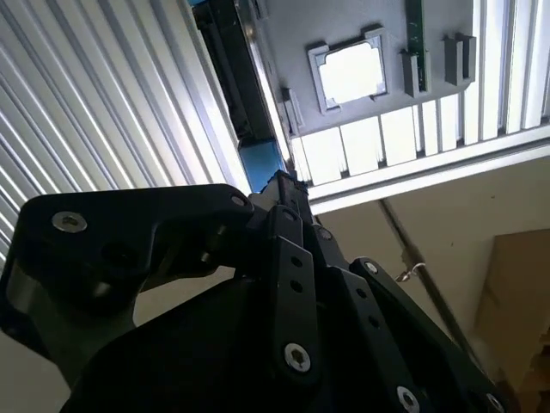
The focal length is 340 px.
**Question:** If you measured from the camera, would the spot at x=528, y=45 or the spot at x=67, y=292 be closer?
**Answer:** The spot at x=67, y=292

**Question:** Which is the more faraway one, the spot at x=95, y=99 or the spot at x=373, y=228?
**Answer:** The spot at x=373, y=228

**Question:** Please tell me the depth of the spot at x=18, y=176 as seen from the camera. Report lengths in millimeters.
**Answer:** 357 millimetres

**Question:** please estimate depth for the spot at x=14, y=120
Report lengths in millimeters.
**Answer:** 324 millimetres

**Question:** How far off is the spot at x=154, y=83 from whoever took this picture in millimeters?
**Answer:** 307 millimetres

**Question:** Estimate the real-world distance between the spot at x=18, y=176 and the spot at x=373, y=228. Report lengths in millimeters.
**Answer:** 1053 millimetres

